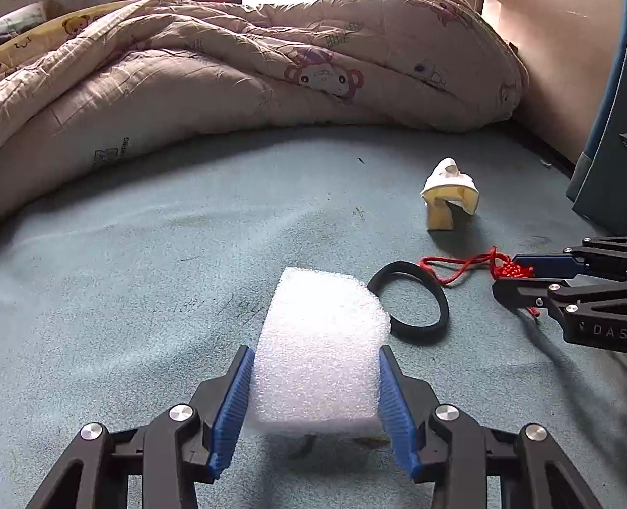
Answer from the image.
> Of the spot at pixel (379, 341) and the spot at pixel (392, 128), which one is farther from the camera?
That would be the spot at pixel (392, 128).
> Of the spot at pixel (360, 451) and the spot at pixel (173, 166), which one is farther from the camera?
That would be the spot at pixel (173, 166).
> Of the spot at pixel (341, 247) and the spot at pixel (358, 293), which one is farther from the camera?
That would be the spot at pixel (341, 247).
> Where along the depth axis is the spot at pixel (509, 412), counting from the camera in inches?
The depth is 4.8 inches.
